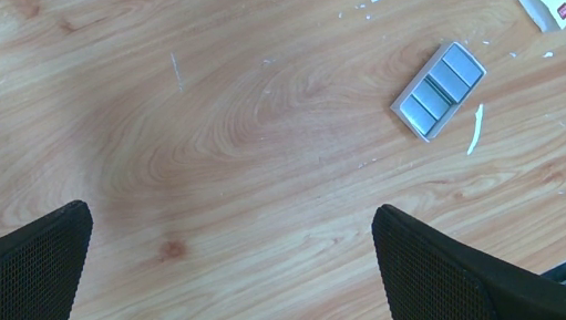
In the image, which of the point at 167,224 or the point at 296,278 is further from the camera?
the point at 296,278

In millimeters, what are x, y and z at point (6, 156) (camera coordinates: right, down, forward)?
(-155, -2, 252)

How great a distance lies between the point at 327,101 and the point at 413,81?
56mm

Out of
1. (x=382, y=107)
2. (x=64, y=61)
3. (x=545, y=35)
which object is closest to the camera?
(x=64, y=61)

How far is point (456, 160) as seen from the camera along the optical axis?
1.059ft

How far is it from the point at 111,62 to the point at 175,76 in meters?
0.037

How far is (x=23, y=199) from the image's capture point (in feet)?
0.840

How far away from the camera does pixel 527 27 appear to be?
329 mm

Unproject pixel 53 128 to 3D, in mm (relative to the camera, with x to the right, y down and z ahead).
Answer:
(-130, -17, 258)

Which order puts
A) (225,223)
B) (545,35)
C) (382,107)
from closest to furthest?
(225,223), (382,107), (545,35)

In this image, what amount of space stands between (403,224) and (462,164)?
21.4 centimetres

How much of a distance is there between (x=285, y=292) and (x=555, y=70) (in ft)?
0.763

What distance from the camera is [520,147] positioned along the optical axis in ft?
1.096

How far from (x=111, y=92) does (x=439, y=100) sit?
0.198 m

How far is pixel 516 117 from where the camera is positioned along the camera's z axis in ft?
1.089

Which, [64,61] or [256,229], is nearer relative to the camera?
[64,61]

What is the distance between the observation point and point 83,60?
25.9cm

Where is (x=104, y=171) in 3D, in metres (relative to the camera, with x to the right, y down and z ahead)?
(-0.103, 0.006, 0.267)

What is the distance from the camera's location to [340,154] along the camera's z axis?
0.992 ft

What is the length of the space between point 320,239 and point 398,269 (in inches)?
6.86

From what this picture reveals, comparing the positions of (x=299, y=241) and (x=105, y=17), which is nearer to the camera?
(x=105, y=17)

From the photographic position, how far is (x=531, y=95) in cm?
33.3

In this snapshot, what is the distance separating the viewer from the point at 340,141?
30.2 cm
